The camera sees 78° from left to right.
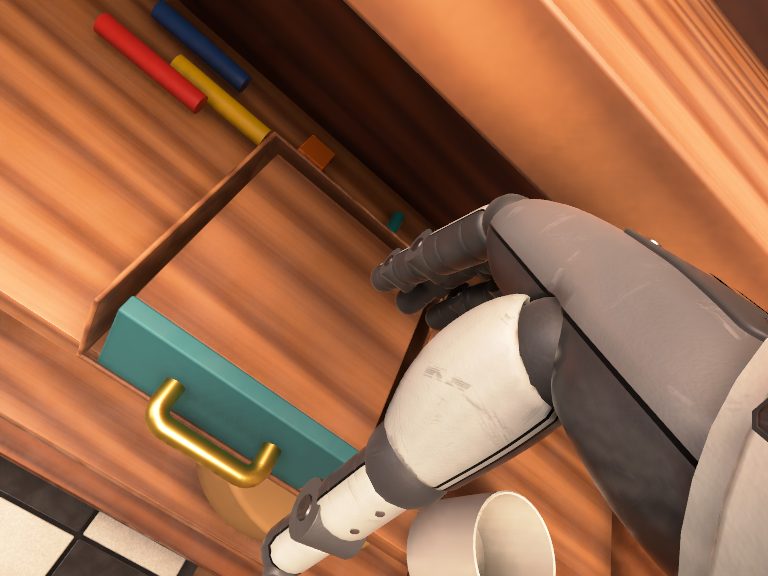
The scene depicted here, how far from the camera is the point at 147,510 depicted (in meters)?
0.994

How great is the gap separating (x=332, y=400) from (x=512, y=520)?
24.5cm

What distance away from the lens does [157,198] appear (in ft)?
1.477

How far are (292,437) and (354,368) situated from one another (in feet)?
0.232

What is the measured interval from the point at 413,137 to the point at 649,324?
566 millimetres

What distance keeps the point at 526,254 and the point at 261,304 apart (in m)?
0.283

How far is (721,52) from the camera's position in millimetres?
269

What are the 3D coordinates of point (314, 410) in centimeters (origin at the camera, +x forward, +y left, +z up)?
(33.5, 4.9, -8.7)

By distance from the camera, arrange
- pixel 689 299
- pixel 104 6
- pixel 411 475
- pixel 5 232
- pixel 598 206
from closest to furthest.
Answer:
1. pixel 689 299
2. pixel 411 475
3. pixel 598 206
4. pixel 5 232
5. pixel 104 6

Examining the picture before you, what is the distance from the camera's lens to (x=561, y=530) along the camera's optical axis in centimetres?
57.0

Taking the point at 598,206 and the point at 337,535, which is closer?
the point at 337,535

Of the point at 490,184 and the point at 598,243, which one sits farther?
the point at 490,184

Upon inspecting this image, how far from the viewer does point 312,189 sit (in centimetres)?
42.5

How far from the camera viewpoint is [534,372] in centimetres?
7.4

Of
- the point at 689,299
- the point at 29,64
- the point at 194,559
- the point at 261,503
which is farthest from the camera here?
the point at 194,559

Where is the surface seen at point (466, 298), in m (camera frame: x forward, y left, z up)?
(0.176, -0.031, -0.004)

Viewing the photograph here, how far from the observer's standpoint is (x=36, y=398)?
2.214 ft

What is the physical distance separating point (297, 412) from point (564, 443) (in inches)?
18.03

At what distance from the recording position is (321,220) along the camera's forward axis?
0.415 meters

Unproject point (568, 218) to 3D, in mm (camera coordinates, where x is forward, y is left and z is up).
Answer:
(92, -36, 14)

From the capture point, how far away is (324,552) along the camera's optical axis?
109 mm

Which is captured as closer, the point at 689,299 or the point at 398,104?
the point at 689,299

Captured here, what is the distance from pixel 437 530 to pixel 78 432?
1.834 ft
